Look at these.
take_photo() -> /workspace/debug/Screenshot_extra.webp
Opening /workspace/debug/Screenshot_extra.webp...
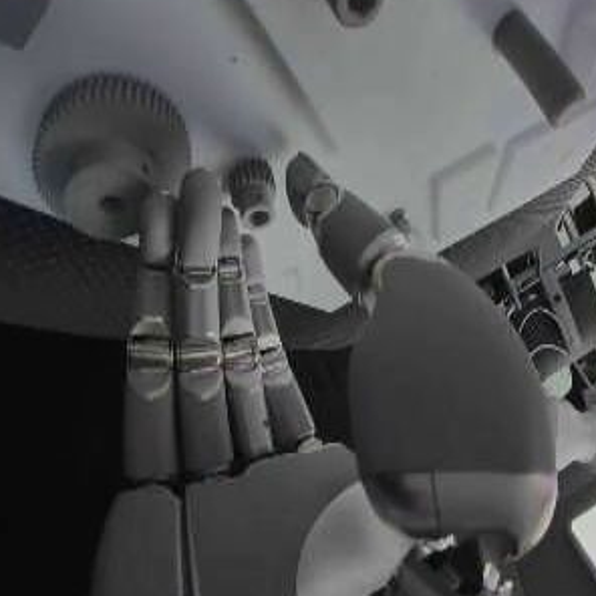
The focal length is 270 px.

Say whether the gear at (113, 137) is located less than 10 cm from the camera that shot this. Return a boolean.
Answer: true
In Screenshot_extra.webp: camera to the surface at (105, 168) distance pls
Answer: 7 cm
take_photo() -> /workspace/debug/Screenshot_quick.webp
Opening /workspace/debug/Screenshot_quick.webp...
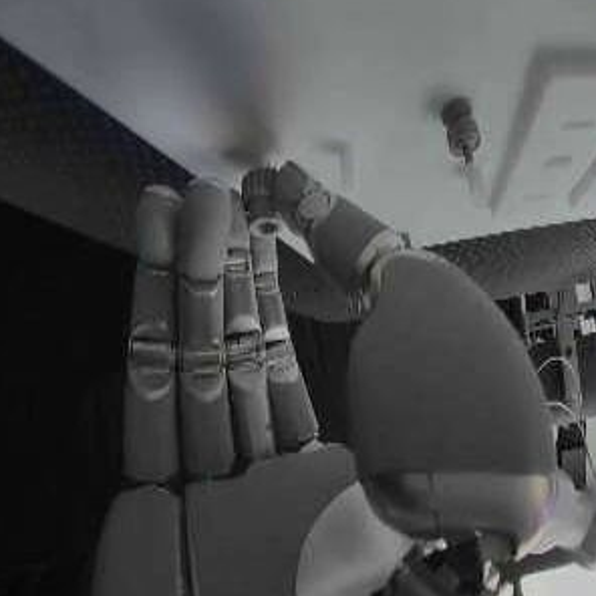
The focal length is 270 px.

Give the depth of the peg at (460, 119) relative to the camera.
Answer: 9 cm
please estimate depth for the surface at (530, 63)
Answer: 6 cm
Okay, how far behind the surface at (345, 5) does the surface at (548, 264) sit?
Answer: 22 cm
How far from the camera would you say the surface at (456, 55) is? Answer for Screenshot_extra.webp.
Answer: 8 cm
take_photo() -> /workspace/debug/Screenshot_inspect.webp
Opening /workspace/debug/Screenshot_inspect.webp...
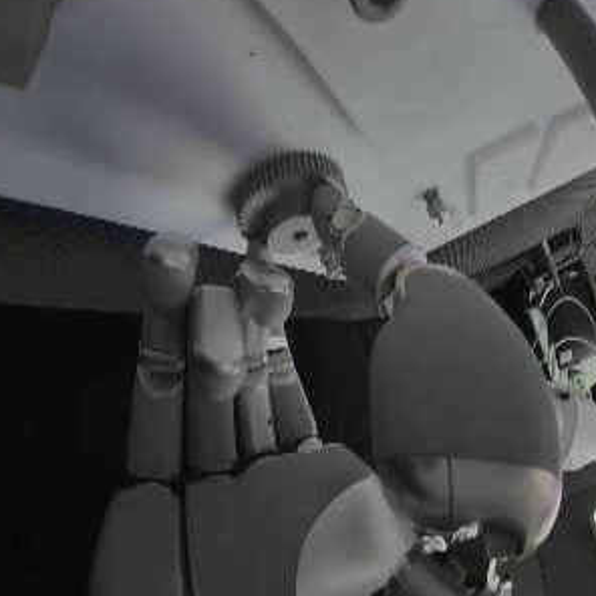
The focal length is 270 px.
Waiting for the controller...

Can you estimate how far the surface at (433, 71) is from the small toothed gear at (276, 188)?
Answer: 8 cm
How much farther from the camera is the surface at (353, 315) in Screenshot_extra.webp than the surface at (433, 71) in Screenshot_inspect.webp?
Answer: 38 cm
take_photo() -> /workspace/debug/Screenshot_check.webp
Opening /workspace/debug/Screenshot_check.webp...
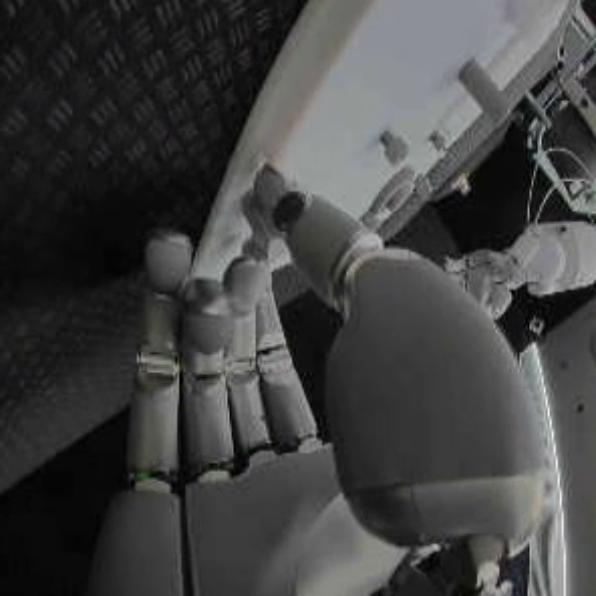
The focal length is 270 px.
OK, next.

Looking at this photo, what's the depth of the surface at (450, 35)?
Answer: 9 cm
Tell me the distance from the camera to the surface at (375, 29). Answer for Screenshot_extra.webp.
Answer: 6 cm
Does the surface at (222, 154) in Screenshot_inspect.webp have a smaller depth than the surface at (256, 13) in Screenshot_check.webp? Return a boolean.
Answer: false
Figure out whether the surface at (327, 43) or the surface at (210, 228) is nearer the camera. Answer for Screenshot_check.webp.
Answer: the surface at (327, 43)
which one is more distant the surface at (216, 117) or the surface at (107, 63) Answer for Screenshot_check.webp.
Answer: the surface at (216, 117)
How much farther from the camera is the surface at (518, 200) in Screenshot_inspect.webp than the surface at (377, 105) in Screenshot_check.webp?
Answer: 12 cm
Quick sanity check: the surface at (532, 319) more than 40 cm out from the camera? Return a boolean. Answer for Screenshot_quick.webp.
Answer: true
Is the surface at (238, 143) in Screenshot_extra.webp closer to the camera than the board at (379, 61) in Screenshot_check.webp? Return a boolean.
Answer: false
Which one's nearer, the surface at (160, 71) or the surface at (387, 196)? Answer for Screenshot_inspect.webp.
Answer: the surface at (160, 71)
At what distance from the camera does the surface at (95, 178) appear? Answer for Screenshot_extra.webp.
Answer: 7 cm
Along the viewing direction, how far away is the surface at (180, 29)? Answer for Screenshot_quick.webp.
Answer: 6 cm
